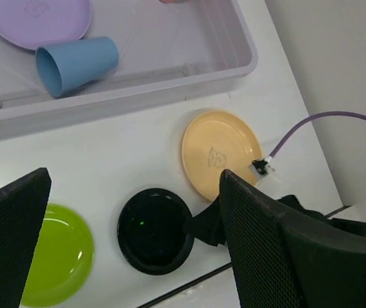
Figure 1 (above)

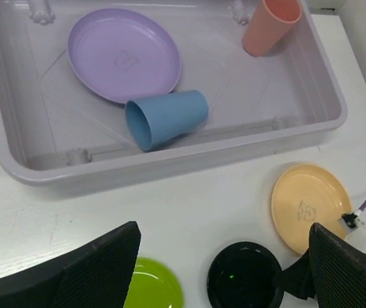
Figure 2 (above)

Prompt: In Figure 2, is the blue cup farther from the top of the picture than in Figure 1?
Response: Yes

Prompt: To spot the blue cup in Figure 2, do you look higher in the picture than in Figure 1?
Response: No

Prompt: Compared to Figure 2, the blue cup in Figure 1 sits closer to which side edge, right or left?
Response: Left

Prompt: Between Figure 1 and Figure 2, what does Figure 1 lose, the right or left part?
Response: Left

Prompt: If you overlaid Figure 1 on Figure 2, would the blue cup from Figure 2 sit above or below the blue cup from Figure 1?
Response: Below

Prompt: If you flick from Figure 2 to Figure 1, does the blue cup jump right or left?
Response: Left

